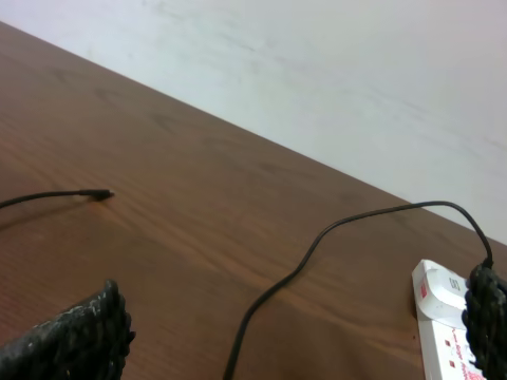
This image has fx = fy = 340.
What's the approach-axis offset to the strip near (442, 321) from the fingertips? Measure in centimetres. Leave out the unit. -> 17.4
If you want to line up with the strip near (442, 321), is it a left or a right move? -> right
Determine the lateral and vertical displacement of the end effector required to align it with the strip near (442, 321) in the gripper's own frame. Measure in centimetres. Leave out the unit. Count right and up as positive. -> (14.7, -18.1)
